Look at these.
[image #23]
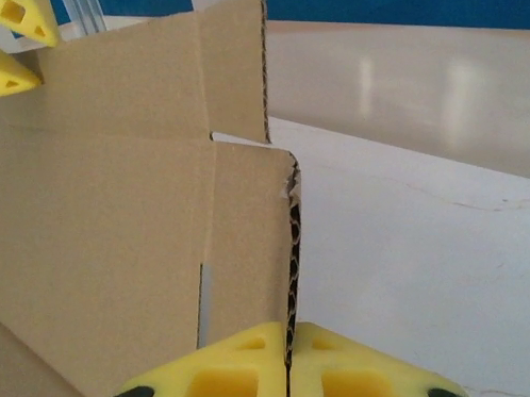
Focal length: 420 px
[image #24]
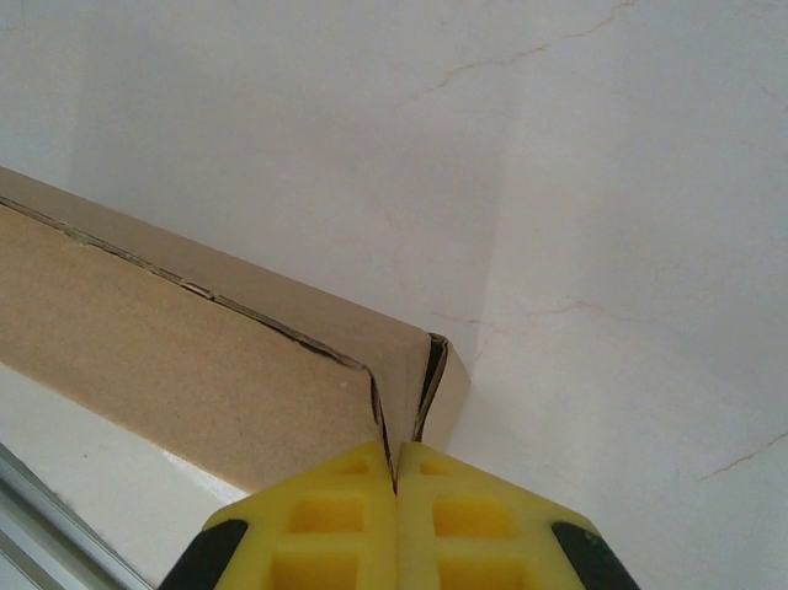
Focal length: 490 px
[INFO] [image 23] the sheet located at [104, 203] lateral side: left
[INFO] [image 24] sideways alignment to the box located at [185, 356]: left: 2.1 inches
